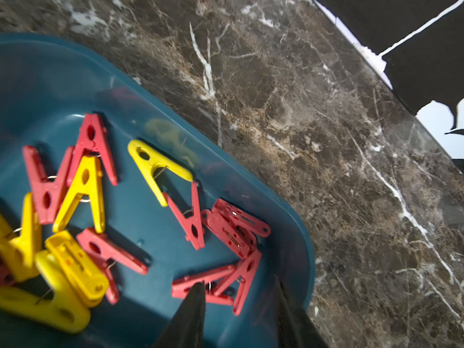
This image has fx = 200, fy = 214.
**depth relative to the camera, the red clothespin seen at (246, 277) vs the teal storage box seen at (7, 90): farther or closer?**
Farther.

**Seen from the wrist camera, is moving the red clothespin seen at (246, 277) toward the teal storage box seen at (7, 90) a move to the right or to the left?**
Left.

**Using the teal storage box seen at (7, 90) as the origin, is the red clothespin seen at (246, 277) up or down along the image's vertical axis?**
Down.

